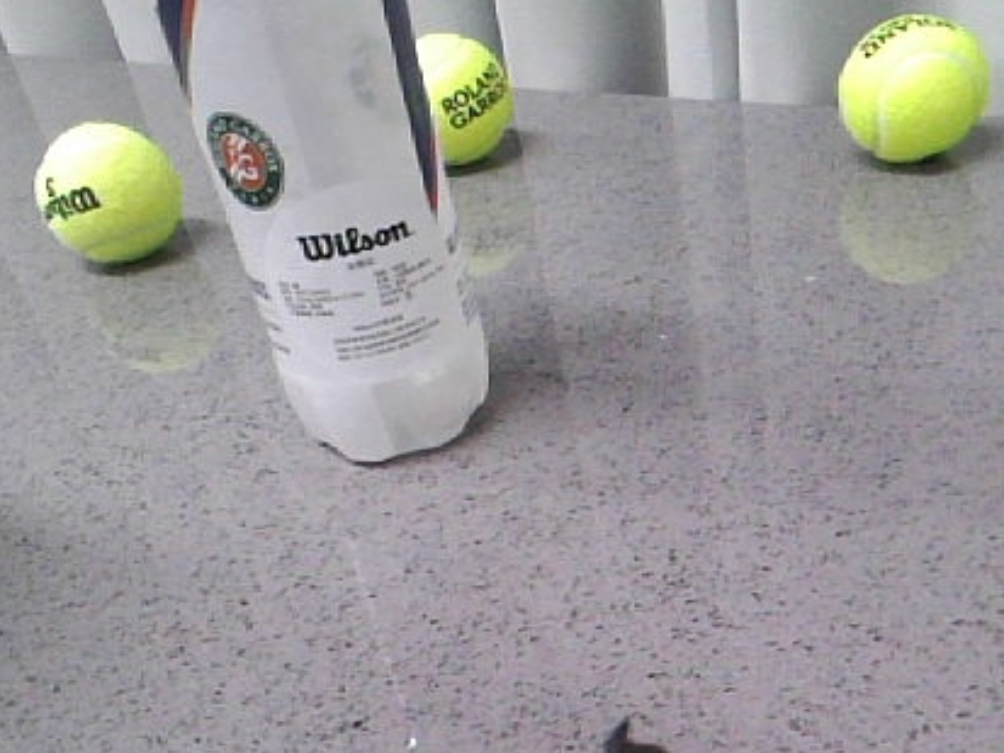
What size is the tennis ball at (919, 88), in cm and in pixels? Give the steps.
True size ≈ 6.8 cm
Endpoints: (839, 88), (988, 88)
Apparent size = 988 - 839 = 149 px
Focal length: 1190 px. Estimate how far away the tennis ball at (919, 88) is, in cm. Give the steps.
Distance from the camera = focal length * true size / apparent size = 1190 * 6.8 / 149 = 54.3 cm
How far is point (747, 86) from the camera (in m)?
0.702
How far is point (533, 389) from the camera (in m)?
0.461
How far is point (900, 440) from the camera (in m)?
0.407
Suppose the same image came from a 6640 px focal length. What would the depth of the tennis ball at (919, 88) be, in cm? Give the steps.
Distance from the camera = focal length * true size / apparent size = 6640 * 6.8 / 149 = 303.0 cm
